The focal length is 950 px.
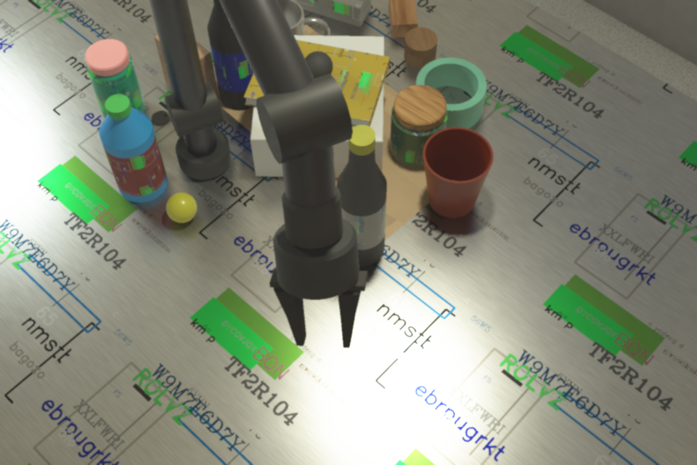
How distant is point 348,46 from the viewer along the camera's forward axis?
52.42 inches

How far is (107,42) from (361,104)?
1.167 ft

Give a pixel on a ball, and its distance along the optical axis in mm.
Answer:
(181, 207), 1241 mm

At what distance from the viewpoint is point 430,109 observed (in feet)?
4.102

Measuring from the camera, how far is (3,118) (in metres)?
1.373

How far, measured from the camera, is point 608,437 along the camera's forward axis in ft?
3.621

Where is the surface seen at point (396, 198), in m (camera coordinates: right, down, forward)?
(0.064, -0.046, 1.289)

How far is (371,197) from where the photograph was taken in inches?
43.80

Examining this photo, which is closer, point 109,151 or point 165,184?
point 109,151

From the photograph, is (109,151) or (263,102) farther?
(109,151)

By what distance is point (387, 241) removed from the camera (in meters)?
1.253

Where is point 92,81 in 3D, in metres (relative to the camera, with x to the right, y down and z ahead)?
(-0.347, -0.205, 1.293)

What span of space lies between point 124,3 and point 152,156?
385mm

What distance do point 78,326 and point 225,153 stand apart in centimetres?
30.0

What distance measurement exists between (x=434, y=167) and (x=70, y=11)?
64.4 cm

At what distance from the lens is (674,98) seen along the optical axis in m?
1.381

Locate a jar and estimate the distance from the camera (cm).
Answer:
(113, 73), 127.5 cm

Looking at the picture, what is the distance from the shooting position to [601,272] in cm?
122.4

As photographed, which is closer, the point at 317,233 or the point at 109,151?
the point at 317,233
